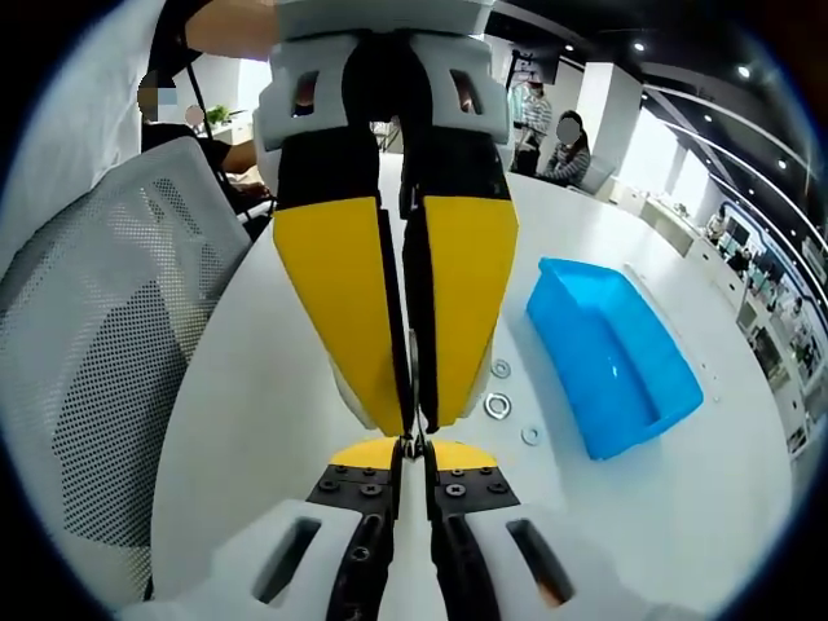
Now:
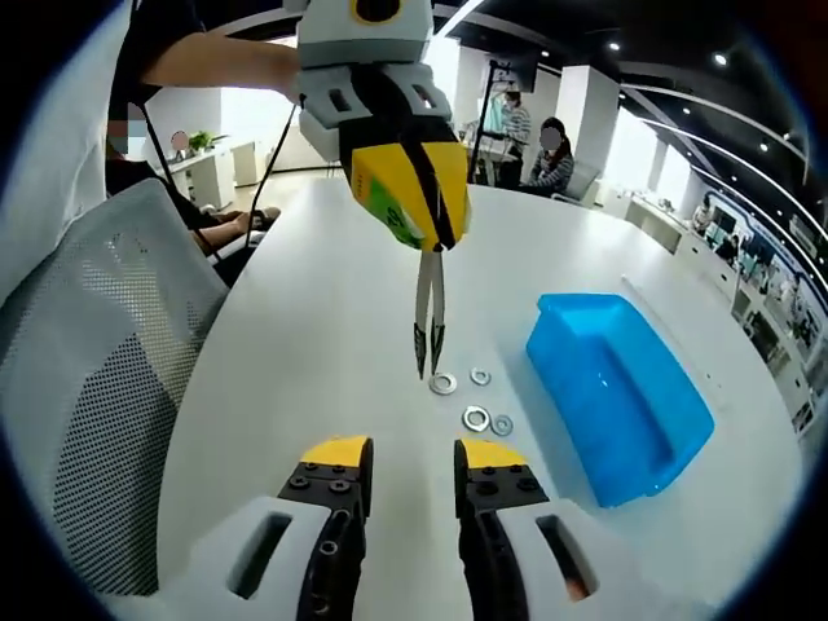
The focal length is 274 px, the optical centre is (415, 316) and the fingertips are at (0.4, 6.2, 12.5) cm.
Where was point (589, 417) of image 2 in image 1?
[582, 374]
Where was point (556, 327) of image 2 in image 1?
[556, 289]
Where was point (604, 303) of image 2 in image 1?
[603, 275]
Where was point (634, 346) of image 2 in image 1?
[629, 318]
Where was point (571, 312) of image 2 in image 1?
[570, 278]
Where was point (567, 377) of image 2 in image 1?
[563, 335]
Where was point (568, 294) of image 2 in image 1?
[568, 261]
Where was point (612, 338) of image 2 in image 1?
[610, 312]
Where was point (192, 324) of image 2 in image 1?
[215, 273]
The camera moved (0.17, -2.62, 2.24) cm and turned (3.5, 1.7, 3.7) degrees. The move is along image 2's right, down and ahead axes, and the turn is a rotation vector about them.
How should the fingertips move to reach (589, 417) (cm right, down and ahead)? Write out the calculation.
Same point in image 1: (582, 374)
Lens distortion: too large to triangulate
Depth ≈ 14.3 cm
Right of the camera ≈ 11.3 cm
Down from the camera ≈ 6.5 cm
Offset = (right, down, depth) - fingertips = (11.3, 6.5, 14.3) - (0.4, 6.2, 12.5) = (10.9, 0.3, 1.8) cm
If I closed now, would that point be between the fingertips? no
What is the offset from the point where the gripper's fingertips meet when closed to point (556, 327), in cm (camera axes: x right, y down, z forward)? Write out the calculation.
Same point in image 1: (556, 289)
Lens distortion: too large to triangulate
Depth ≈ 17.7 cm
Right of the camera ≈ 10.1 cm
Down from the camera ≈ 0.8 cm
Offset = (right, down, depth) - fingertips = (10.1, 0.8, 17.7) - (0.4, 6.2, 12.5) = (9.7, -5.4, 5.2) cm
If I closed now, would that point be between the fingertips? no
